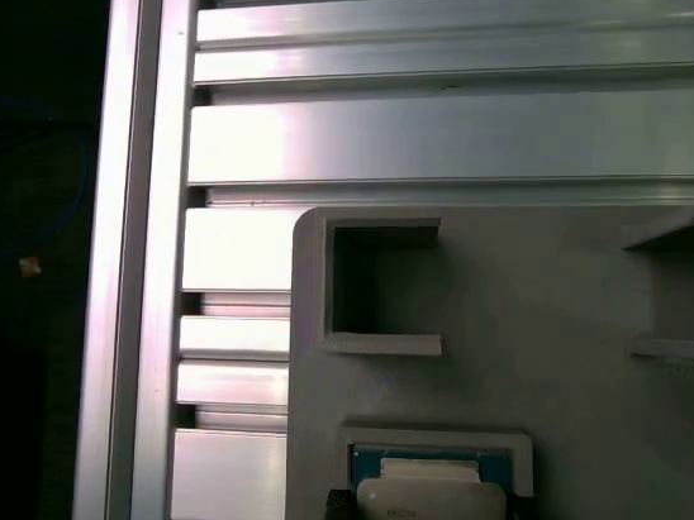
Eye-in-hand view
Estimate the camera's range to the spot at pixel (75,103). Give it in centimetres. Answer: ~113.8 cm
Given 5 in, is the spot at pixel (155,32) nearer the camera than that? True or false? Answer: false
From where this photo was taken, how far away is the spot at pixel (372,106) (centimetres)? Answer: ~17.6 cm
